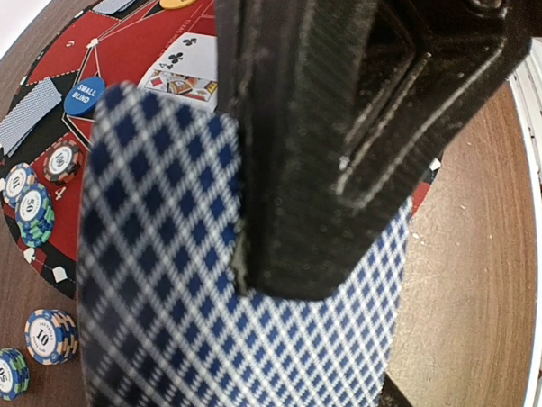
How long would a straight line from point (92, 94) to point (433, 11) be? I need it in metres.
0.297 metres
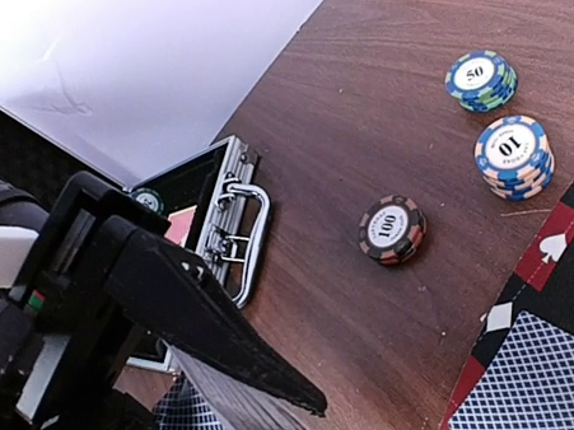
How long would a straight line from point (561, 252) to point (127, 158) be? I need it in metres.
0.479 metres
